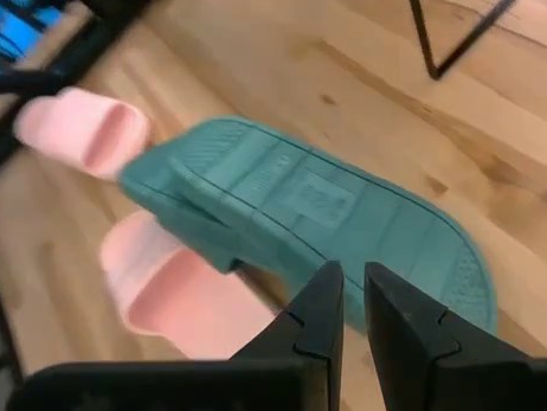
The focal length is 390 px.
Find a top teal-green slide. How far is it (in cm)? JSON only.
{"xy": [304, 219], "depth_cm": 25.3}
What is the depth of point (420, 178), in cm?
32.4
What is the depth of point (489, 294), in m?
0.257
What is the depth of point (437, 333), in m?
0.067
